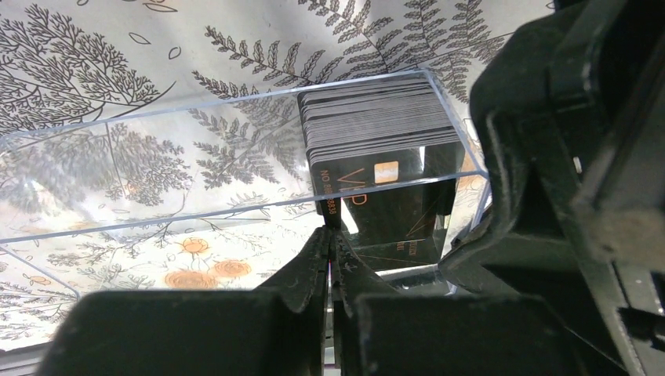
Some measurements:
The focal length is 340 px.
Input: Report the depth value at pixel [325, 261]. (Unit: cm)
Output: approx. 10.2 centimetres
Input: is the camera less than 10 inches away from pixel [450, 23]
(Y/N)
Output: Y
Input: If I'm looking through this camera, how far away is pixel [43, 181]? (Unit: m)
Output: approx. 0.173 metres
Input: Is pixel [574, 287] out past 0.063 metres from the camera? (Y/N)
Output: Y
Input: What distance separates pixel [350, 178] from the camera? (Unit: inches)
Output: approx. 4.7 inches
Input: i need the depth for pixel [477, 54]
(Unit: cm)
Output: approx. 13.8 centimetres
